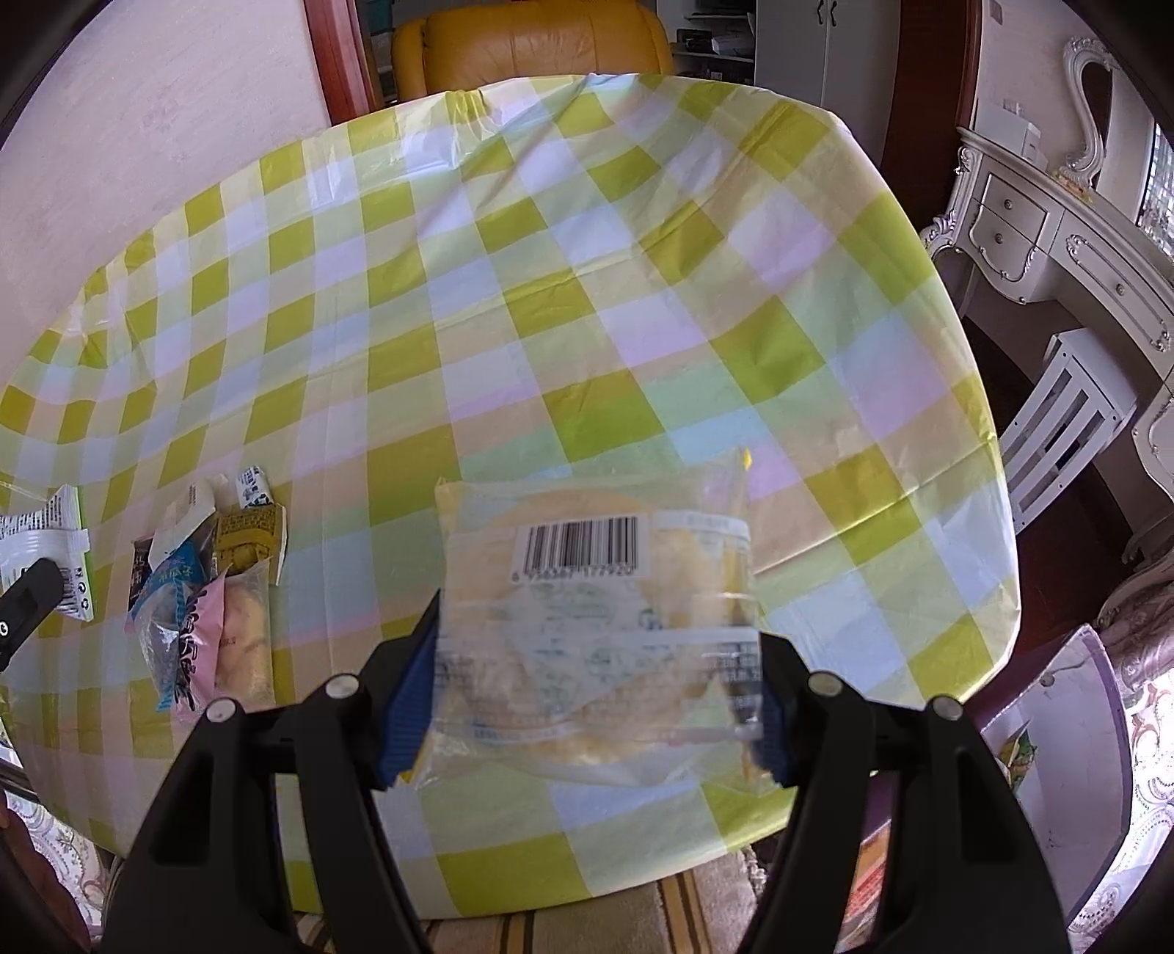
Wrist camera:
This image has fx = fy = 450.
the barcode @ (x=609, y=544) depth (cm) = 9.3
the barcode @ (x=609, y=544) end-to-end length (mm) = 29
